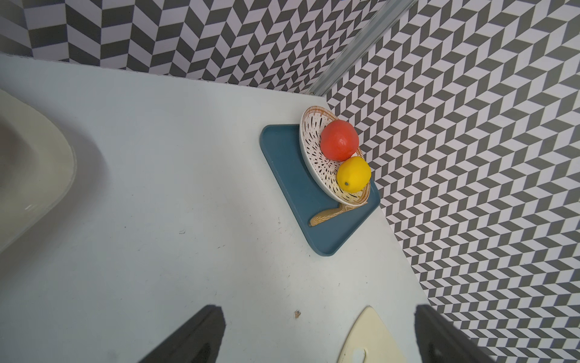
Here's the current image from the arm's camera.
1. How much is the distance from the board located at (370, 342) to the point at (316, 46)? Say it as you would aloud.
Fifty-four centimetres.
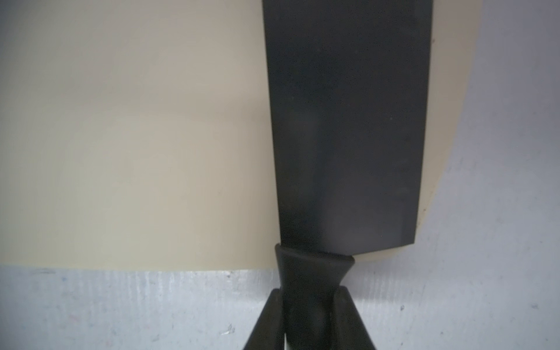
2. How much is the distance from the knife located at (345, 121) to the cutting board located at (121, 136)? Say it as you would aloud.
Ten centimetres.
